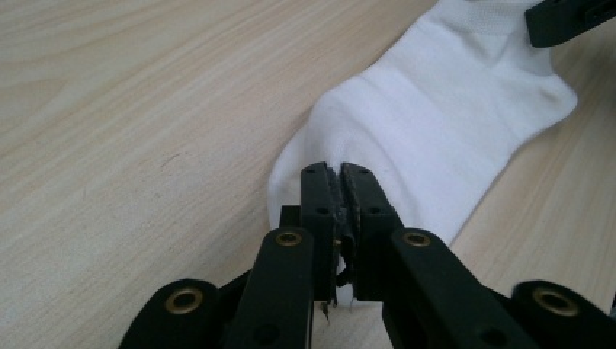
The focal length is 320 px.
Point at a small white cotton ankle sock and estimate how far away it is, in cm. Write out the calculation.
Location: (429, 119)
Edges: (361, 74), (486, 189)
Size in pixels = √((486 − 361)² + (189 − 74)²) = 170 px
Actual size ≈ 8.2 cm
Depth = focal length × actual size ÷ size in pixels = 320 × 8.2 ÷ 170 = 15.4 cm
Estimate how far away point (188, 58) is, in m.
0.152
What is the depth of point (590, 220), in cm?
15.9
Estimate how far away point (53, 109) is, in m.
0.127
